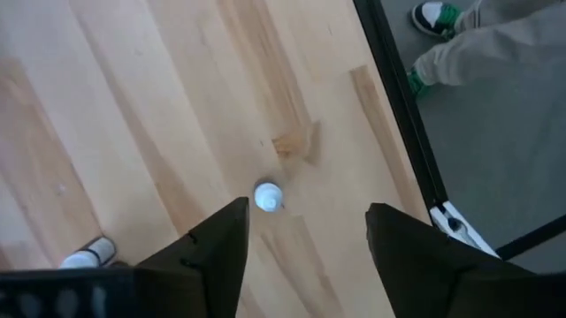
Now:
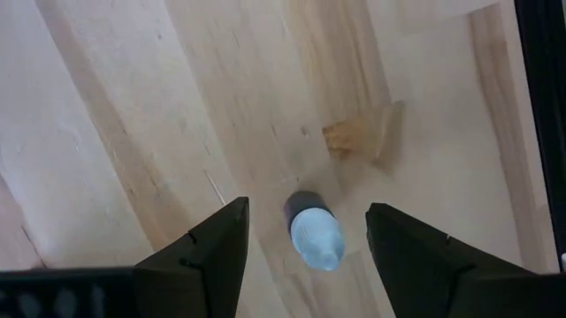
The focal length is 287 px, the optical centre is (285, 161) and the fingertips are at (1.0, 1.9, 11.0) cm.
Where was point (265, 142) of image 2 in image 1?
[239, 151]
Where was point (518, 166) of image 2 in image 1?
[394, 157]
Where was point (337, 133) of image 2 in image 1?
[281, 142]
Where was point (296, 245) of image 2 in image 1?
[262, 212]
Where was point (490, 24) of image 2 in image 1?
[363, 75]
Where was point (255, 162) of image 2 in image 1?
[233, 164]
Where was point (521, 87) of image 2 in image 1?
[387, 109]
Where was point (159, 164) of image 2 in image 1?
[176, 168]
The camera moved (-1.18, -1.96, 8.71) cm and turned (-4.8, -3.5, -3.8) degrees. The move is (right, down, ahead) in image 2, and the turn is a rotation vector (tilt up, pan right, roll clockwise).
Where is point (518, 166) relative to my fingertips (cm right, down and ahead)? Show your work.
In image 1: (394, 157)
Lens distortion: small
Corrected for the turn = (394, 157) rotated by (4.8, 3.5, 3.8) degrees = (416, 141)
Shift in x = 416 - 518 = -102 px
Pixels from centre = 416 - 285 = 131 px
Depth = (focal length * move right - pixels from centre * move ahead) / shift = (287 * (-1.18) - 131 * 8.71) / (-102) = (-338.66 - 1141.01) / (-102) = -1479.67 / (-102) = 14.5 cm
Right of the camera = (x - centre x) * depth / focal length = (518 - 285) * 14.5 / 287 = 11.8 cm
Down from the camera = (y - centre y) * depth / focal length = (166 - 161) * 14.5 / 287 = 0.3 cm
Offset = (right, down, depth) - fingertips = (11.8, 0.3, 14.5) - (1.0, 1.9, 11.0) = (10.8, -1.6, 3.5) cm
Between the fingers? no
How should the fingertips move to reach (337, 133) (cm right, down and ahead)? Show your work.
In image 1: (281, 142)
Lens distortion: small
Corrected for the turn = (281, 142) rotated by (4.8, 3.5, 3.8) degrees = (301, 118)
Shift in x = 301 - 337 = -36 px
Pixels from centre = 301 - 285 = 16 px
Depth = (focal length * move right - pixels from centre * move ahead) / shift = (287 * (-1.18) - 16 * 8.71) / (-36) = (-338.66 - 139.36) / (-36) = -478.02 / (-36) = 13.3 cm
Right of the camera = (x - centre x) * depth / focal length = (337 - 285) * 13.3 / 287 = 2.4 cm
Down from the camera = (y - centre y) * depth / focal length = (133 - 161) * 13.3 / 287 = -1.3 cm
Offset = (right, down, depth) - fingertips = (2.4, -1.3, 13.3) - (1.0, 1.9, 11.0) = (1.4, -3.2, 2.3) cm
Between the fingers? no
